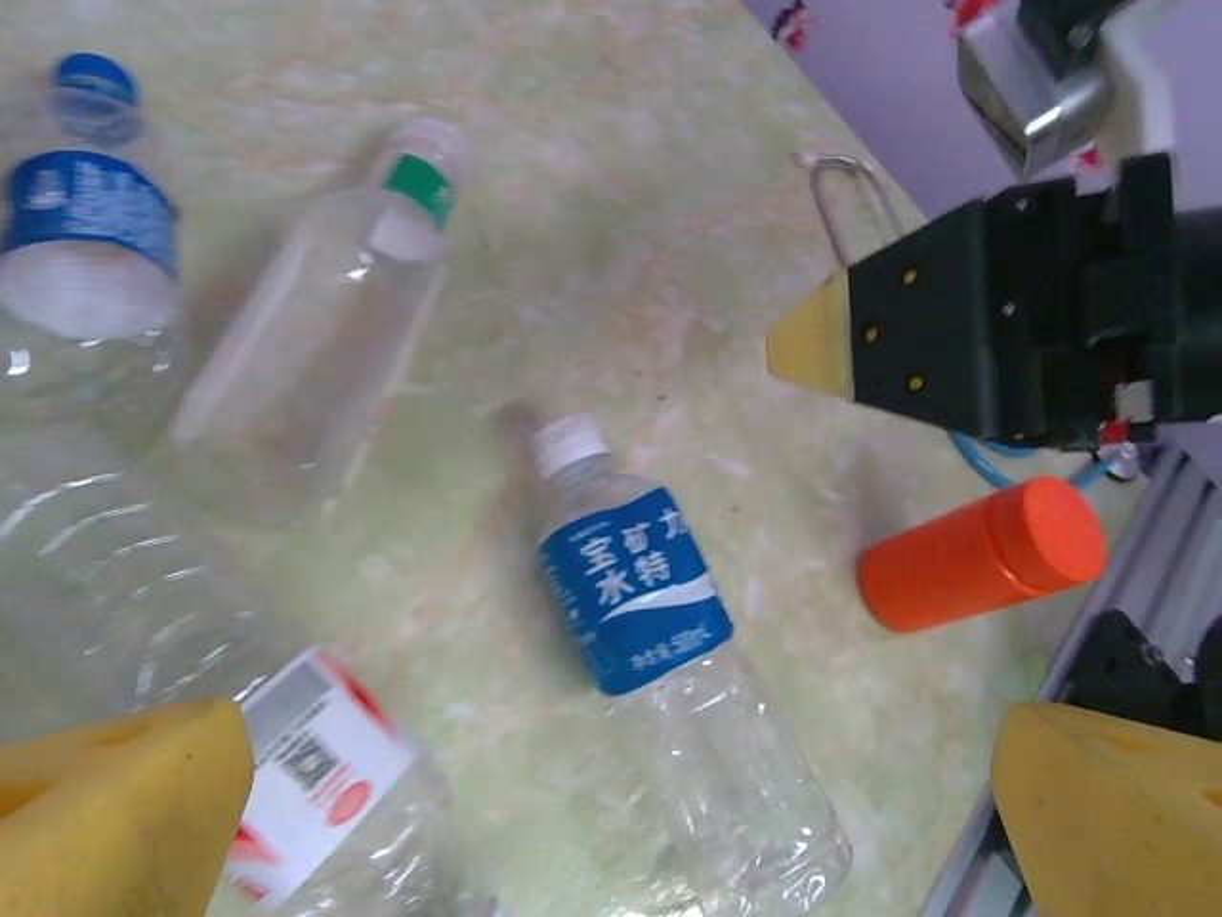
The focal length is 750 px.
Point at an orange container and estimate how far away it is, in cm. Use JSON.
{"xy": [1024, 543], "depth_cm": 32.5}
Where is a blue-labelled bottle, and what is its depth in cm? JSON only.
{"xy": [760, 845], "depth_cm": 28.1}
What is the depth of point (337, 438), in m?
0.32
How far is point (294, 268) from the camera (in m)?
0.33
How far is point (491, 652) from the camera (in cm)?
31.5
